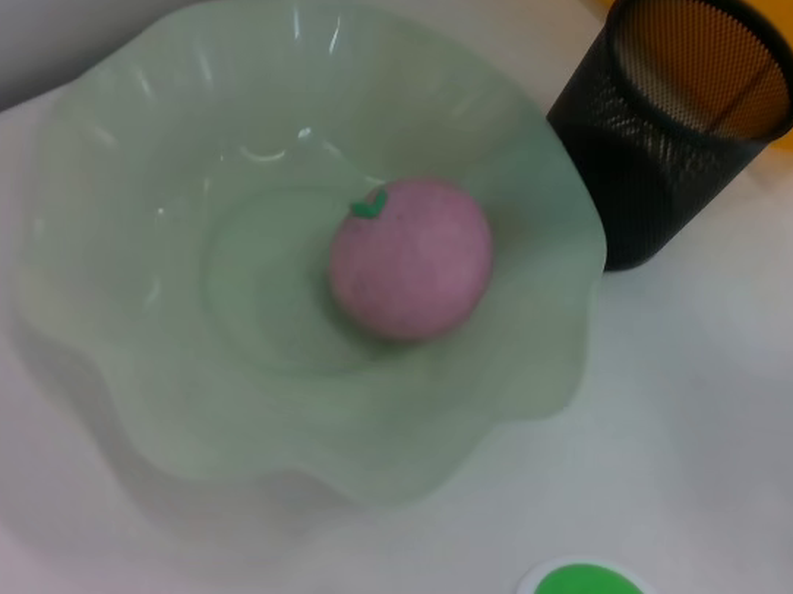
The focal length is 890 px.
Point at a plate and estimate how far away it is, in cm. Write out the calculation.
Position in the image: (128, 186)
Edges: (34, 206), (594, 286)
Apparent size = sqrt((594 - 34)^2 + (286 - 206)^2) = 566 px
Real size ≈ 21.2 cm
Depth = focal length * real size / apparent size = 890 * 21.2 / 566 = 33.3 cm
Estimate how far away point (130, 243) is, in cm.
35.8
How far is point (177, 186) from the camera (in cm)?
38.1
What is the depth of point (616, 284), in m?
0.41
